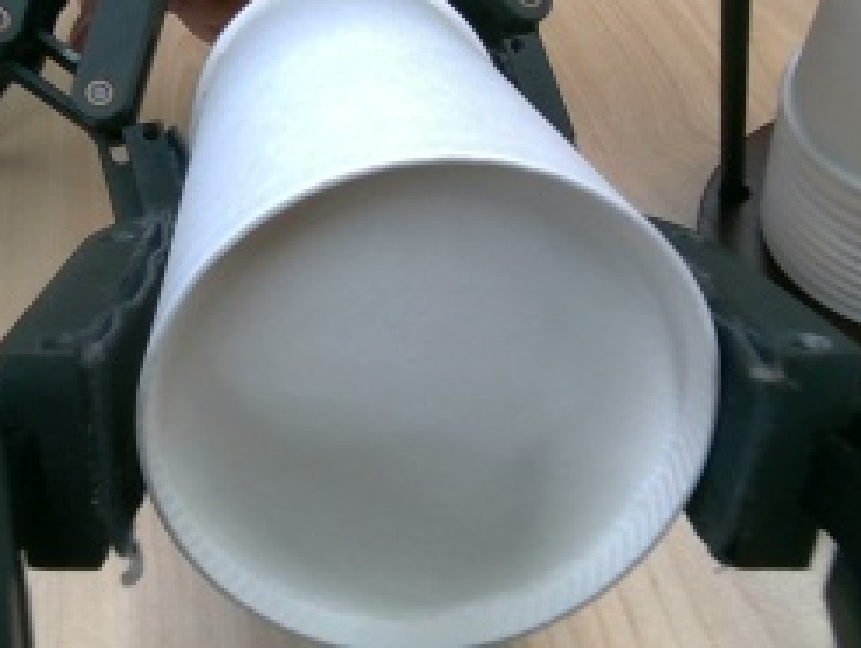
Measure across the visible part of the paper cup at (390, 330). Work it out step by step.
True size ≈ 5.1 cm
Edges: (171, 533), (578, 158)
Size in the image = sqrt((578 - 171)^2 + (533 - 158)^2) = 553 px
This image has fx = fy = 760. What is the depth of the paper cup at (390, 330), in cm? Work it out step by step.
Depth = focal length * true size / size in the image = 760 * 5.1 / 553 = 7.0 cm
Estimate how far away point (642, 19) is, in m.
0.308
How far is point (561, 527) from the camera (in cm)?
7.5
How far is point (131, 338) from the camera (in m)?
0.075
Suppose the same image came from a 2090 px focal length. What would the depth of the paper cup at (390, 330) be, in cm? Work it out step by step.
Depth = focal length * true size / size in the image = 2090 * 5.1 / 553 = 19.3 cm
